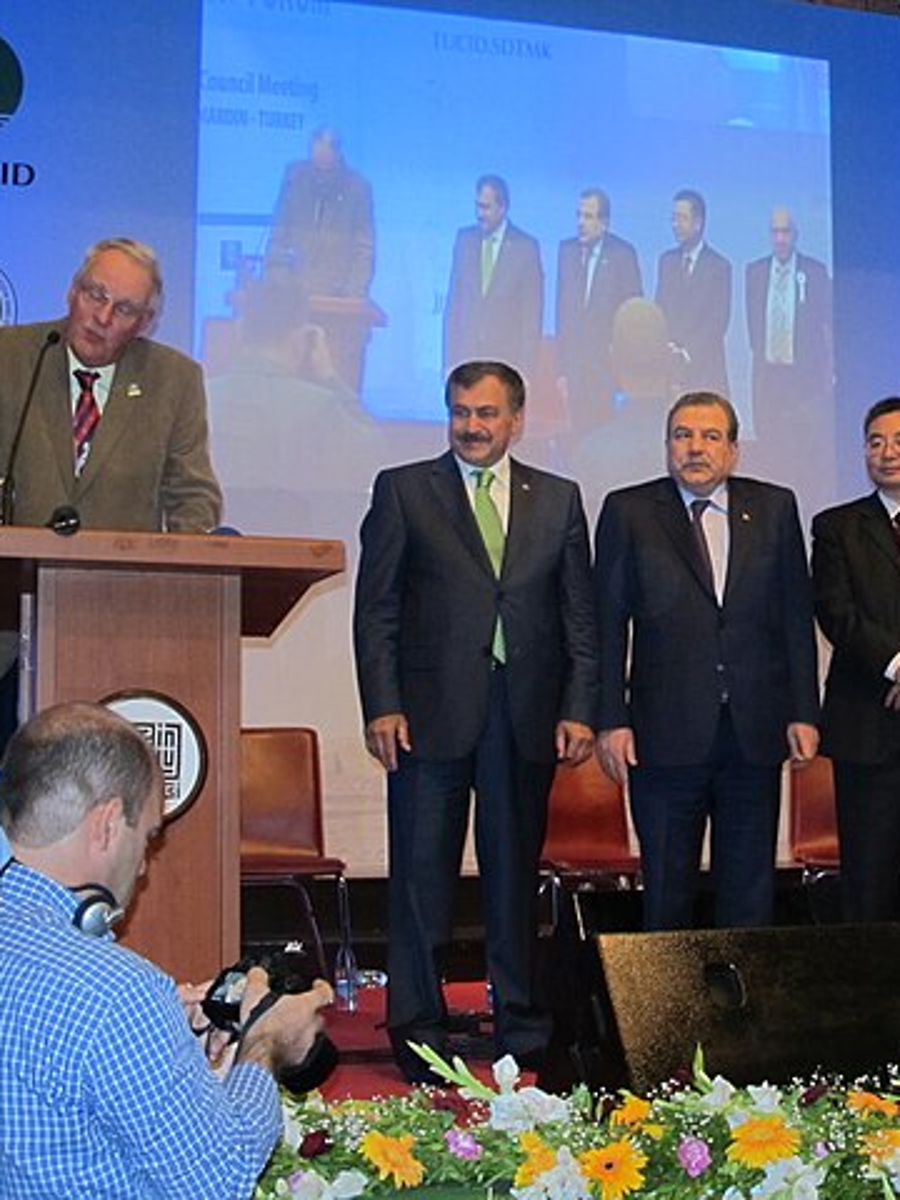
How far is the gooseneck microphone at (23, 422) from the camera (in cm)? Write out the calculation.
Edges: (53, 328), (2, 522)
Physical size across the view ≈ 36.4 cm
Apparent size = sqrt((53 - 2)^2 + (522 - 328)^2) = 201 px
Focal length ≈ 2000 px
Distance from the camera = focal length * physical size / apparent size = 2000 * 36.4 / 201 = 362.2 cm
